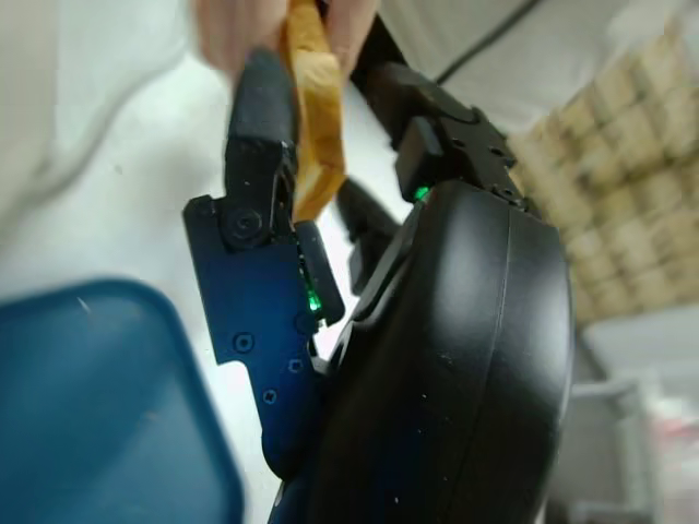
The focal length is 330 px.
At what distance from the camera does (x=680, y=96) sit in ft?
6.83

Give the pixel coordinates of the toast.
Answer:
(311, 104)

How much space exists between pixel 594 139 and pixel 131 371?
3.02 m

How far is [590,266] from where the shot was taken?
282.6 cm

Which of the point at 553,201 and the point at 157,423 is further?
the point at 553,201

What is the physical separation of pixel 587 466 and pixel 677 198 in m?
2.05

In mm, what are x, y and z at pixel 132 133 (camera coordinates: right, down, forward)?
(-141, -84, 223)

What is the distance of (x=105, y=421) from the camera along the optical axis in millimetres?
158

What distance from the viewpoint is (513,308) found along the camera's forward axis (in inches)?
2.59

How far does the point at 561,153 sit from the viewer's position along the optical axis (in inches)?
94.58

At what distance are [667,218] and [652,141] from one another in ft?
2.18

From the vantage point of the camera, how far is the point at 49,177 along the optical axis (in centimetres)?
18.0

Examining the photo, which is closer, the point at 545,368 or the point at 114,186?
the point at 545,368

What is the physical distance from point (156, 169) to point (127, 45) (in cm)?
10.5

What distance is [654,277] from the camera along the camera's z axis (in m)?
2.73

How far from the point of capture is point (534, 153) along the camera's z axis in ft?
8.03

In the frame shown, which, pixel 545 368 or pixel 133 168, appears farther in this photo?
pixel 133 168

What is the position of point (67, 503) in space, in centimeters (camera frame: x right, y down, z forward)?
(-11.8, 10.7, 13.7)
